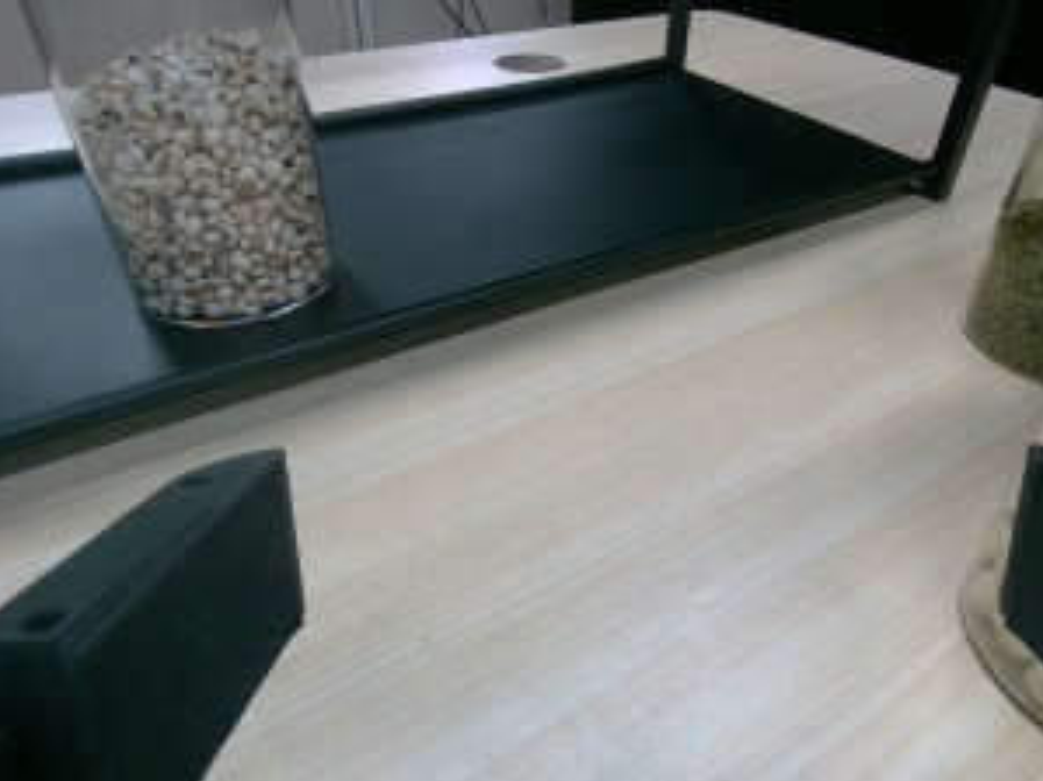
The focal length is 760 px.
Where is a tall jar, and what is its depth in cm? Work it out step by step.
Location: (176, 81)
Edge pixels: (88, 170), (311, 129)
Apparent span = √((311 − 88)² + (170 − 129)²) = 227 px
Real span ≈ 5.9 cm
Depth = focal length × real span / apparent span = 760 × 5.9 / 227 = 19.8 cm
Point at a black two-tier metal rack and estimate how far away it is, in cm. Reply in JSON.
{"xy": [587, 176], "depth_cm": 32.9}
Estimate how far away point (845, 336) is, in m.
0.260
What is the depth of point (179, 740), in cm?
6.9
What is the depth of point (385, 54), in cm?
53.8
